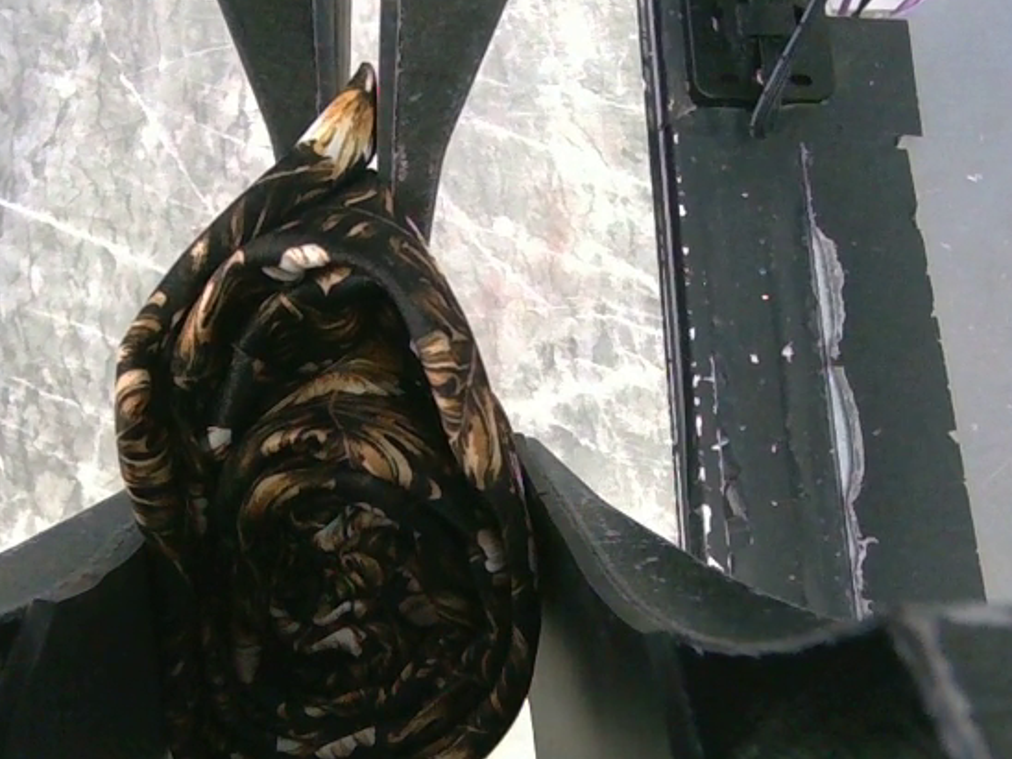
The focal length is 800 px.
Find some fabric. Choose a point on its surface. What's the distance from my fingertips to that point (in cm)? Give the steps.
Where the fingertips would meet: pixel (379, 451), depth ≈ 14.9 cm
Fabric: pixel (324, 473), depth ≈ 9.9 cm
Forward = object depth - fingertip depth = 9.9 - 14.9 = -5.0 cm
Right of the fingertips ≈ -0.5 cm
Down from the fingertips ≈ -0.3 cm
Total distance = √(forward² + right² + down²) = √((-5.0)² + (-0.5)² + (-0.3)²) = 5.0 cm
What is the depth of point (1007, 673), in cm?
3.3
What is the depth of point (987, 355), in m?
0.362
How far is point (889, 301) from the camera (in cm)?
36.8
